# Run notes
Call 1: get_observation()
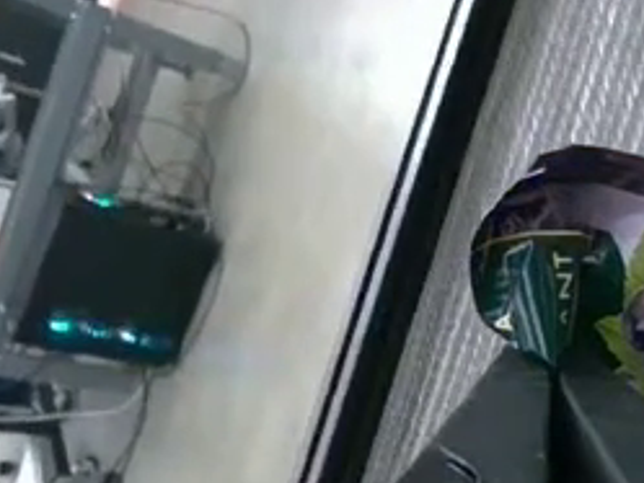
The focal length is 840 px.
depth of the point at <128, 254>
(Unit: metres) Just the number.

2.58

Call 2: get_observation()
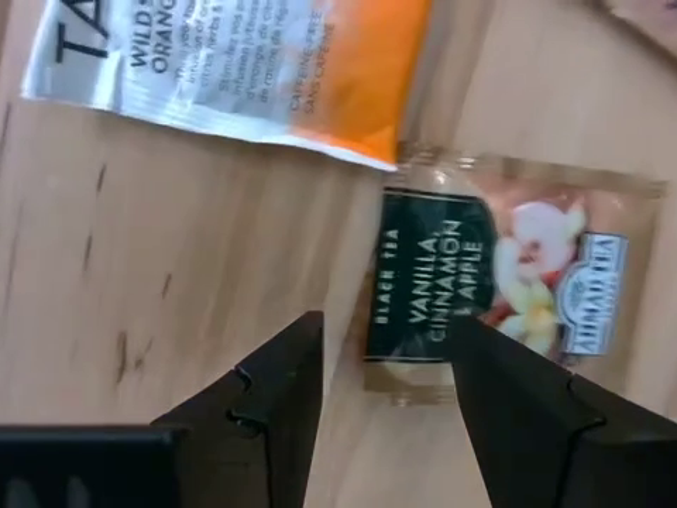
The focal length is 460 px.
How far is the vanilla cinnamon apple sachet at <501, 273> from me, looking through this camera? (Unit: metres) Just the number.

0.11

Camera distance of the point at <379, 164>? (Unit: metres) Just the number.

0.10

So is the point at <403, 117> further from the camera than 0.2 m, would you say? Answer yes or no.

no

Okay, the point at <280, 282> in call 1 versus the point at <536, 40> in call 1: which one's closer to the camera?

point at <536, 40> in call 1

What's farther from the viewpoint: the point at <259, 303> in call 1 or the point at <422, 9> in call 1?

point at <259, 303> in call 1

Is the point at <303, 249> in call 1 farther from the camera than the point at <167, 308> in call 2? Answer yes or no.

yes

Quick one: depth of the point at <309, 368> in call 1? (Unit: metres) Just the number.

2.04

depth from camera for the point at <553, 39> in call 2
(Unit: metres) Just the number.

0.11

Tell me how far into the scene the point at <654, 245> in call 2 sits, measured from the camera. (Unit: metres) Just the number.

0.12

